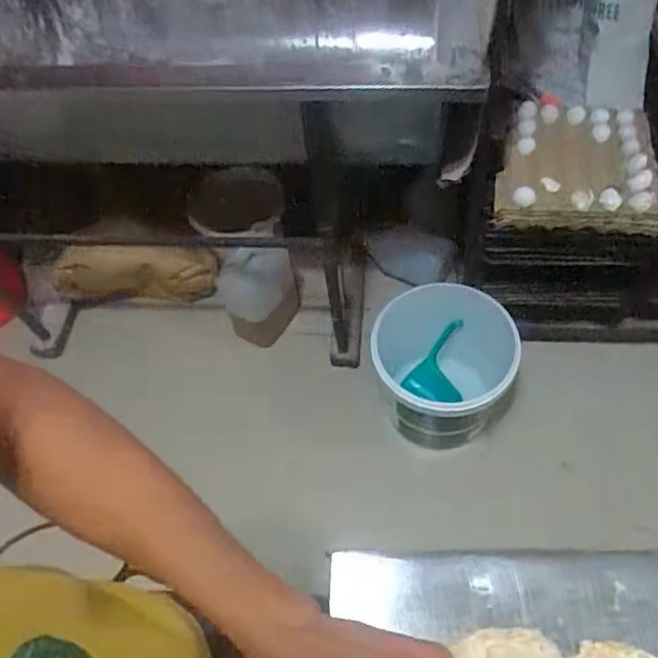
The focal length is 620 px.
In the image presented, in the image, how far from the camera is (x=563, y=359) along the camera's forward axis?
172.4 cm

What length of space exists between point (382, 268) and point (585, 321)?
549 mm

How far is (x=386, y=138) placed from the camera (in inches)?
45.26

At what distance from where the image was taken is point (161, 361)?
6.026 feet

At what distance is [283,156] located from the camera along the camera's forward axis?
1.24 meters

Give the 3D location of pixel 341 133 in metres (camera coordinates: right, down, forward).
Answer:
(0.025, -0.361, 1.139)

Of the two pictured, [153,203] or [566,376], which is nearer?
[153,203]

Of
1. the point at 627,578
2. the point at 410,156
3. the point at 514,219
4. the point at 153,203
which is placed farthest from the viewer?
the point at 153,203

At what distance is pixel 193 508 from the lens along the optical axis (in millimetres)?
403

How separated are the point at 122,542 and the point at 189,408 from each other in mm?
1464

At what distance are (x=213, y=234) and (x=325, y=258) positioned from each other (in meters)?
0.30

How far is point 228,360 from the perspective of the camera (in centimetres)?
181.3

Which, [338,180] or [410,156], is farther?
[338,180]

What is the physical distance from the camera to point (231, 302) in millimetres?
1709

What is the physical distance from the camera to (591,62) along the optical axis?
1264 mm

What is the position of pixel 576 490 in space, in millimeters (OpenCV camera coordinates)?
(721, 471, 1751)

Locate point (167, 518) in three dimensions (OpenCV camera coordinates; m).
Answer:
(-0.101, 0.119, 0.392)

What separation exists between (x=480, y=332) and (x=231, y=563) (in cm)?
117.7

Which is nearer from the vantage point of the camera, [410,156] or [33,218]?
[410,156]

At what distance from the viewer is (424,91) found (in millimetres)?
923

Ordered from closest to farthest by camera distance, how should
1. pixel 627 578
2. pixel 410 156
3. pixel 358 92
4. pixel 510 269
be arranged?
pixel 627 578, pixel 358 92, pixel 410 156, pixel 510 269

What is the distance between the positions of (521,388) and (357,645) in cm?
147.3

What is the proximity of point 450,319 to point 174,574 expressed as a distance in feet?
3.88
